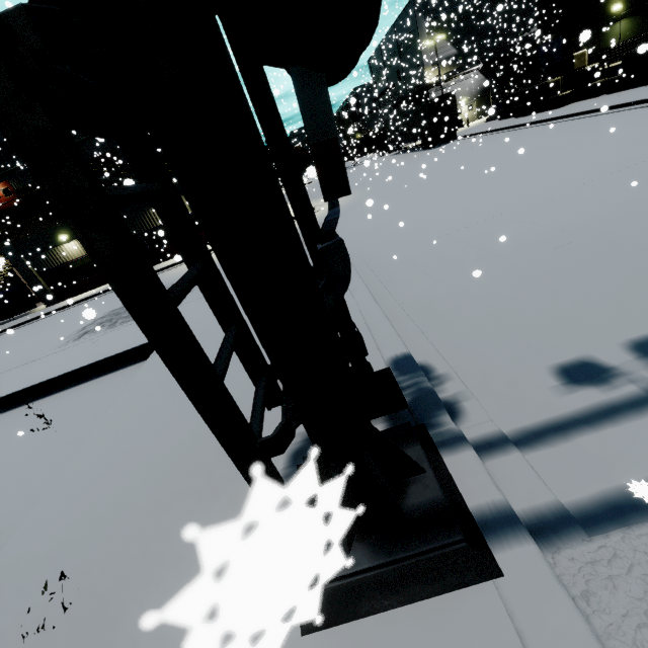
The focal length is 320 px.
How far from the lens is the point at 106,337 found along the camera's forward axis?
35.3ft

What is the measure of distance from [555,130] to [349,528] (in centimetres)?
2242

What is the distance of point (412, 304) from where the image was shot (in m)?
6.08

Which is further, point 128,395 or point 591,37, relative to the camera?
point 591,37

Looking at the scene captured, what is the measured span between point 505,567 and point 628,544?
0.83 meters

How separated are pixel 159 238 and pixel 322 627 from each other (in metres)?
26.9

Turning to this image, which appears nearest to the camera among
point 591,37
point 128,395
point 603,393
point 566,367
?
point 603,393

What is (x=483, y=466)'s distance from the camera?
8.80 ft

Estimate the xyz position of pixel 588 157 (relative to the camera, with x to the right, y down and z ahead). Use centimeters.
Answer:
(861, -542, 1054)

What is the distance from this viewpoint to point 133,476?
413 centimetres

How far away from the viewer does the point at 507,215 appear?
8477mm

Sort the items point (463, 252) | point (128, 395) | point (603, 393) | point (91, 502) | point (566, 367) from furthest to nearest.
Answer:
point (463, 252) > point (128, 395) > point (91, 502) > point (566, 367) > point (603, 393)

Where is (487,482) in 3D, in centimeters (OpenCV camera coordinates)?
(129, 125, 255)

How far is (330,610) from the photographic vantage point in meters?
2.12

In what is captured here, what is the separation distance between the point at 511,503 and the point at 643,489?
881 millimetres

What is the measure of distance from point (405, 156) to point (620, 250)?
3447cm

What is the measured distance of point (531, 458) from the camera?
289 centimetres

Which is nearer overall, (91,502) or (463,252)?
(91,502)

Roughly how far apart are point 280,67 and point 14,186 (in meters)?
39.9

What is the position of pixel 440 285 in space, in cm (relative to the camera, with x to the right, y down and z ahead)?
(230, -77, 636)

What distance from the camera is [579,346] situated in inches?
149

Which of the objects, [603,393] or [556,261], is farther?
[556,261]

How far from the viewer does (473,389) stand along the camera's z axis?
3.80m
